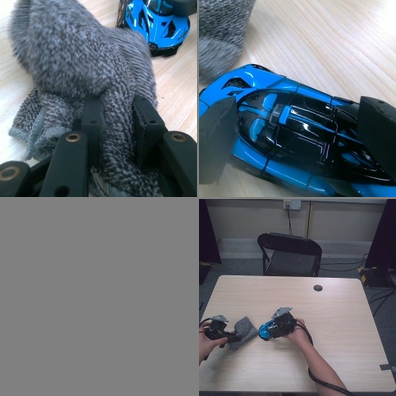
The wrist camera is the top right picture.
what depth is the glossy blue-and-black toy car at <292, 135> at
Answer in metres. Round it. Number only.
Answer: 0.10
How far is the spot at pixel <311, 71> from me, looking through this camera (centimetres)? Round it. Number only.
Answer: 16
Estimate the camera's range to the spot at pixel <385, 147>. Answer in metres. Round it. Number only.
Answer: 0.08
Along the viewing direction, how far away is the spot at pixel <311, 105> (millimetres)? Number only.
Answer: 113
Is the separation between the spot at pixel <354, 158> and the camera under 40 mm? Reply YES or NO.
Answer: NO
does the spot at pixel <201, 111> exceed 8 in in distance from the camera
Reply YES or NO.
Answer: NO
